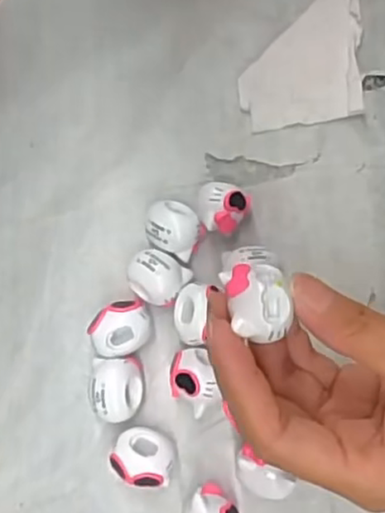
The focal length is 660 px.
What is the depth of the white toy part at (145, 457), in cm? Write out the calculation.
Endpoints: (108, 457), (175, 457)
Physical size ≈ 2.7 cm
Size in pixels = 175 - 108 = 67 px
Depth = focal length * physical size / size in pixels = 660 * 2.7 / 67 = 26.6 cm
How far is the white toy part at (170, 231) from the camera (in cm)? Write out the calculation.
Endpoints: (146, 212), (199, 240)
Physical size ≈ 2.6 cm
Size in pixels = sqrt((199 - 146)^2 + (240 - 212)^2) = 60 px
Depth = focal length * physical size / size in pixels = 660 * 2.6 / 60 = 28.6 cm
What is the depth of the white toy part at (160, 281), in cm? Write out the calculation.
Endpoints: (131, 259), (178, 292)
Physical size ≈ 2.5 cm
Size in pixels = sqrt((178 - 131)^2 + (292 - 259)^2) = 57 px
Depth = focal length * physical size / size in pixels = 660 * 2.5 / 57 = 28.9 cm
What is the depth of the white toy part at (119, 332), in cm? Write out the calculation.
Endpoints: (87, 329), (152, 329)
Physical size ≈ 2.8 cm
Size in pixels = 152 - 87 = 65 px
Depth = focal length * physical size / size in pixels = 660 * 2.8 / 65 = 28.4 cm
